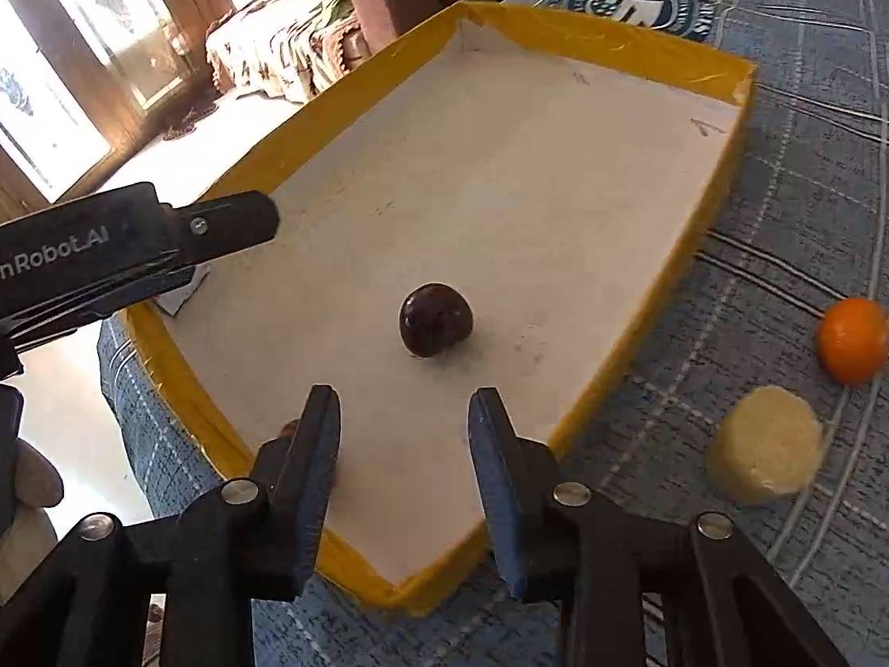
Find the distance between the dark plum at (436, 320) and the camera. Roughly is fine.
19 cm.
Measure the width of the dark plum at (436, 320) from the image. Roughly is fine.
3 cm.
